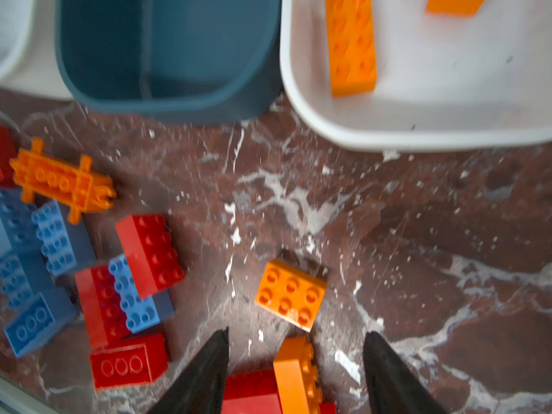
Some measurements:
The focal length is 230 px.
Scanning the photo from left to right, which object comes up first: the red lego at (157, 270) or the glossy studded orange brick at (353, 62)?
the red lego

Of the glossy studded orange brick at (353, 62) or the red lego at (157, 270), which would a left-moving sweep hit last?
the red lego

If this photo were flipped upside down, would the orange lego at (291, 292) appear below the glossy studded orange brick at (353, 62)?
no

